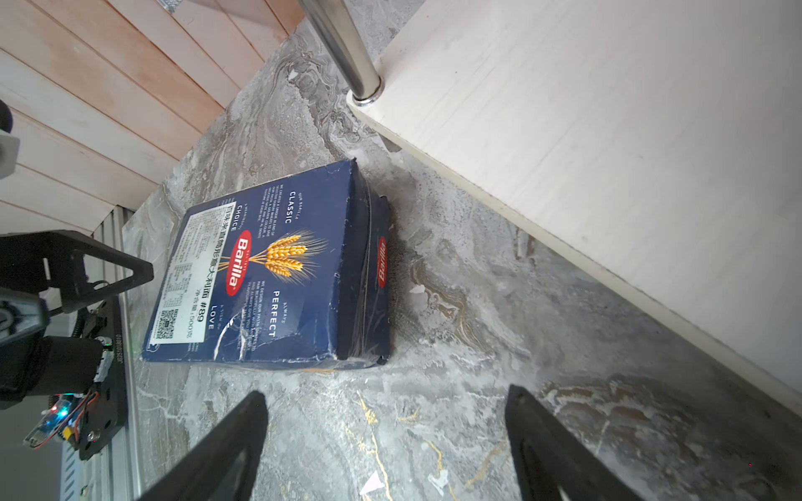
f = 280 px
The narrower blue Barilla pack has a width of 142 mm.
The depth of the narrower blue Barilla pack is 202 mm.
